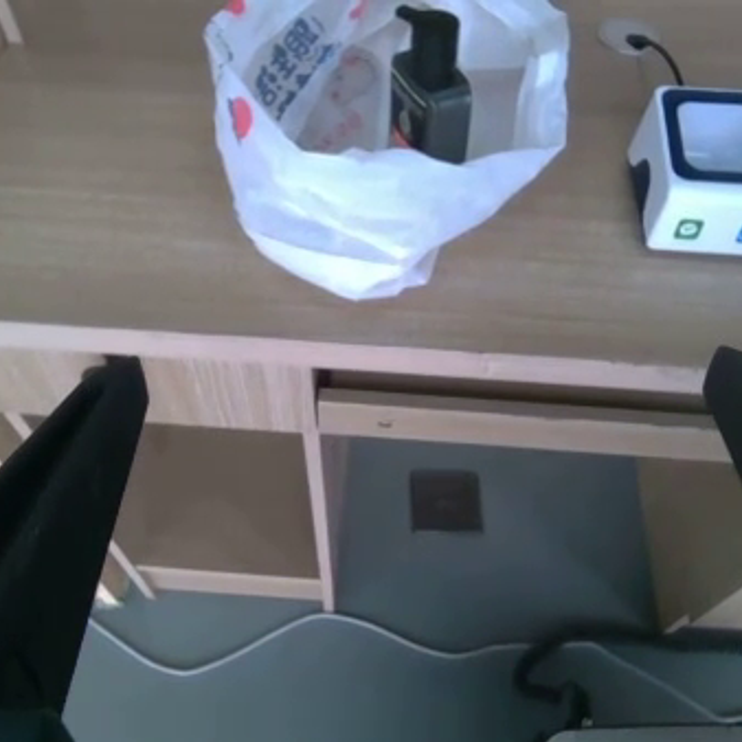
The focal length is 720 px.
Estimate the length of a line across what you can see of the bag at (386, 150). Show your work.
True size ≈ 23.6 cm
Edges: (218, 150), (560, 150)
Size in pixels = 560 - 218 = 342 px
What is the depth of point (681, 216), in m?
0.507
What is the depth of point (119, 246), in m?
0.524
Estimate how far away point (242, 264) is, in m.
0.518
